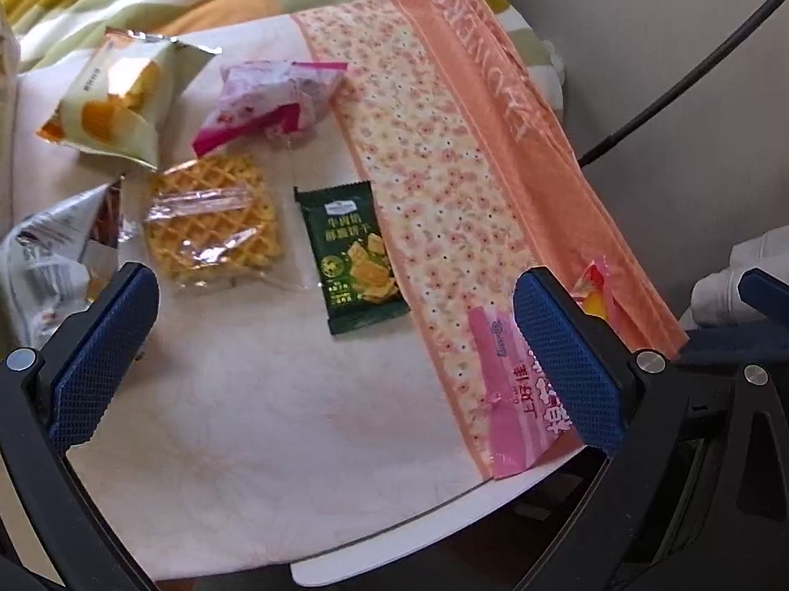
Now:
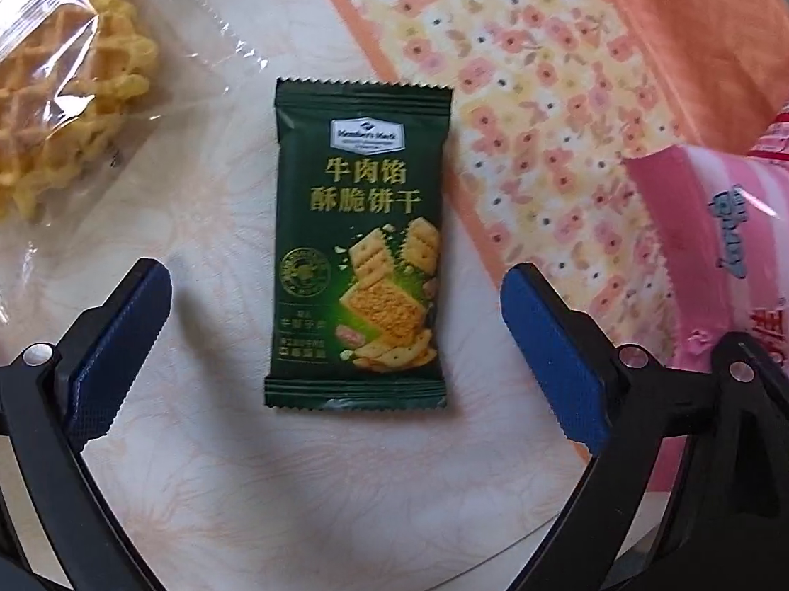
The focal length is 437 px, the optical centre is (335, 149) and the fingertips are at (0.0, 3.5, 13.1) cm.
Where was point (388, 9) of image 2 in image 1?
[397, 215]
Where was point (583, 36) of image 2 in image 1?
[494, 238]
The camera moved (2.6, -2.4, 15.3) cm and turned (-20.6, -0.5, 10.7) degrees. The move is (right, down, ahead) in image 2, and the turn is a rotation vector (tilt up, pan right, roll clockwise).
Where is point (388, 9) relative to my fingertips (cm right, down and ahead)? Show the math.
Match in image 1: (397, 215)
Lens distortion: too large to triangulate
Estimated depth ≈ 13.6 cm
Right of the camera ≈ 1.7 cm
Down from the camera ≈ -4.5 cm
From the fingertips = (right, down, depth) - fingertips = (1.7, -4.5, 13.6) - (0.0, 3.5, 13.1) = (1.7, -8.0, 0.5) cm
Between the fingers? no
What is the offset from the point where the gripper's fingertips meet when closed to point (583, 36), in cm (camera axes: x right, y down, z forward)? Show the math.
Match in image 1: (494, 238)
Lens distortion: too large to triangulate
Estimated depth ≈ 13.6 cm
Right of the camera ≈ 8.9 cm
Down from the camera ≈ -4.1 cm
From the fingertips = (right, down, depth) - fingertips = (8.9, -4.1, 13.6) - (0.0, 3.5, 13.1) = (8.9, -7.6, 0.5) cm
Between the fingers? no
